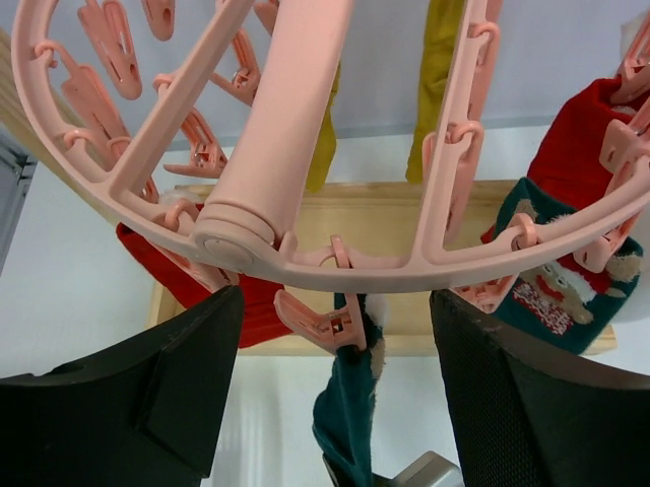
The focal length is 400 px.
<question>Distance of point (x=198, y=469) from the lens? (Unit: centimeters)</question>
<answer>10.6 centimeters.</answer>
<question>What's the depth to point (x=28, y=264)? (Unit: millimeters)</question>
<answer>Roughly 595 millimeters.</answer>
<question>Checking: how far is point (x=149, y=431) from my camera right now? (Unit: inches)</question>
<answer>Close to 3.2 inches.</answer>
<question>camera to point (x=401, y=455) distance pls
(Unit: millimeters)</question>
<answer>The camera is 464 millimeters from point (x=401, y=455).</answer>
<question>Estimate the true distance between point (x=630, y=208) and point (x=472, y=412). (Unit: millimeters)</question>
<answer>About 95 millimeters.</answer>
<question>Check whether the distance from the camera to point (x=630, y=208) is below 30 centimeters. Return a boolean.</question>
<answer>true</answer>
